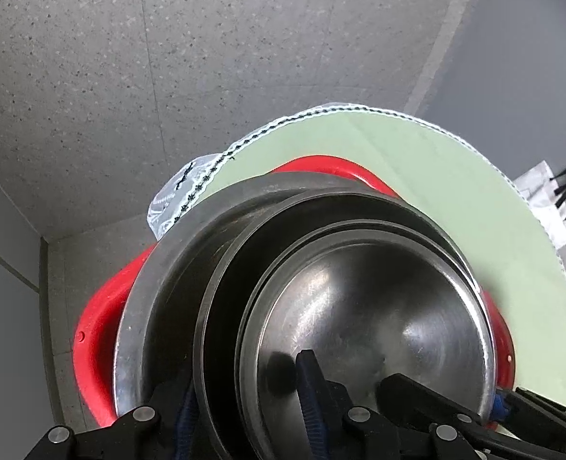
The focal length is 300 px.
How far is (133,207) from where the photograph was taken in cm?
140.4

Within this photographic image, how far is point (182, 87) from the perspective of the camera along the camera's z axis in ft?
3.18

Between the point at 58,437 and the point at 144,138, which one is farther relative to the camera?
the point at 144,138

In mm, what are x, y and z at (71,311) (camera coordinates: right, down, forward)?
(-994, 348, 1124)

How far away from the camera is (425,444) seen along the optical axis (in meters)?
0.07

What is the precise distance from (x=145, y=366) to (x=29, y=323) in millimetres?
1344

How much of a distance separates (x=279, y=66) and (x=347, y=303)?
1123 millimetres

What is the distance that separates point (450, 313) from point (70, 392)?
1435mm

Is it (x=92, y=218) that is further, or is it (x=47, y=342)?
(x=92, y=218)

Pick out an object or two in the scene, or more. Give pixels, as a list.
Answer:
- round pale green counter [464,196]
- red basin [96,345]

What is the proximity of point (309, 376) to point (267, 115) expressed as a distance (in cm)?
127.4

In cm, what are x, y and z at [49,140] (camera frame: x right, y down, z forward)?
(-85.4, -38.7, 85.2)

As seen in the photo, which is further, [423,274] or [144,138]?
[144,138]

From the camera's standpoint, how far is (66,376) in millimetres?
958

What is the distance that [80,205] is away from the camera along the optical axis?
1.21 meters

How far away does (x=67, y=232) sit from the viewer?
1294 mm

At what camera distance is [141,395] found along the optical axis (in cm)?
10.1

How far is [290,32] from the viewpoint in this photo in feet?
3.03
